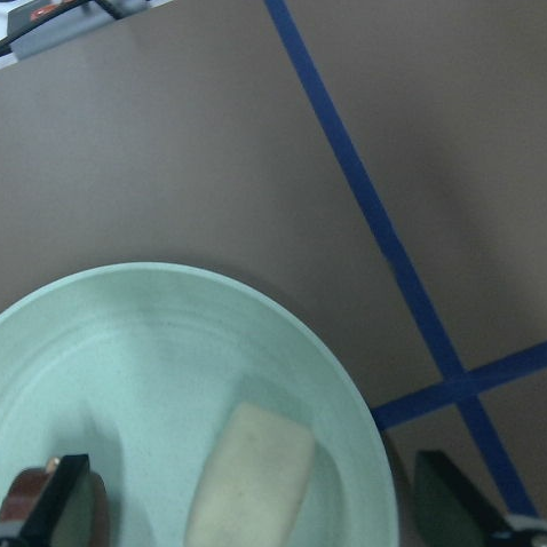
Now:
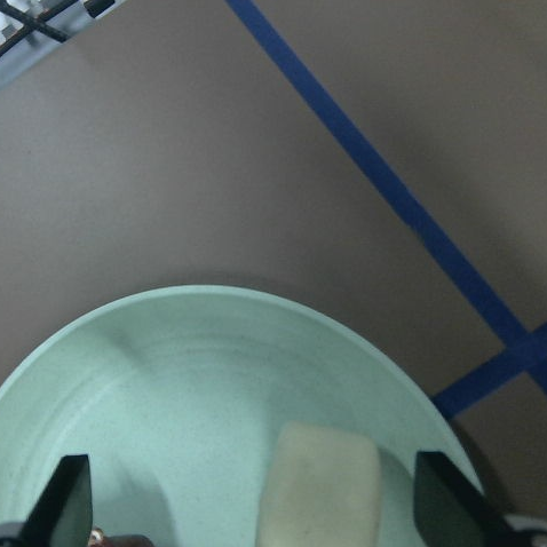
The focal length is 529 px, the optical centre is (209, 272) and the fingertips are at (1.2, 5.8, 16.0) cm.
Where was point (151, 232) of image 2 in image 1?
[159, 211]
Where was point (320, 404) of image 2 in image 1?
[275, 394]
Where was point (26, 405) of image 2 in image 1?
[15, 339]
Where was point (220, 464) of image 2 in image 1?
[175, 427]
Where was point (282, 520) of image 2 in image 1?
[221, 480]
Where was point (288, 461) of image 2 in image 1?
[237, 433]
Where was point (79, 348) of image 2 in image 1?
[73, 299]
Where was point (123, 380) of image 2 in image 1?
[105, 336]
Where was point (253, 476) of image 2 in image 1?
[202, 444]
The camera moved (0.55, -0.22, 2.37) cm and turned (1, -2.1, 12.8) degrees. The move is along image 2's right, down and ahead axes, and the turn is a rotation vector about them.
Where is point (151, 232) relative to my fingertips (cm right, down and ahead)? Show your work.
In image 1: (159, 211)
Lens distortion: small
Corrected for the turn = (159, 211) rotated by (-1, 2.1, -12.8) degrees = (167, 231)
Disparity in x = 167 − 151 = 16 px
Pixels from centre = 167 − 209 = -42 px
Depth = (focal length × move right − pixels from centre × move ahead) ÷ disparity = (529 × 0.55 − (-42) × 2.37) ÷ 16 = (290.95 − (-99.54)) ÷ 16 = 390.49 ÷ 16 = 24.4 cm
Right of the camera = (x − centre x) × depth ÷ focal length = (151 − 209) × 24.4 ÷ 529 = -2.7 cm
Down from the camera = (y − centre y) × depth ÷ focal length = (232 − 272) × 24.4 ÷ 529 = -1.8 cm
Offset = (right, down, depth) − fingertips = (-2.7, -1.8, 24.4) − (1.2, 5.8, 16.0) = (-3.9, -7.6, 8.4) cm
Would the fingertips close on that exact spot? no
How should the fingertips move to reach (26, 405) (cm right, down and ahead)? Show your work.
In image 1: (15, 339)
Lens distortion: small
Corrected for the turn = (15, 339) rotated by (-1, 2.1, -12.8) degrees = (56, 386)
Disparity in x = 56 − 26 = 30 px
Pixels from centre = 56 − 209 = -153 px
Depth = (focal length × move right − pixels from centre × move ahead) ÷ disparity = (529 × 0.55 − (-153) × 2.37) ÷ 30 = (290.95 − (-362.61)) ÷ 30 = 653.56 ÷ 30 = 21.8 cm
Right of the camera = (x − centre x) × depth ÷ focal length = (26 − 209) × 21.8 ÷ 529 = -7.5 cm
Down from the camera = (y − centre y) × depth ÷ focal length = (405 − 272) × 21.8 ÷ 529 = 5.5 cm
Offset = (right, down, depth) − fingertips = (-7.5, 5.5, 21.8) − (1.2, 5.8, 16.0) = (-8.7, -0.3, 5.8) cm
Would the fingertips close on that exact spot? no
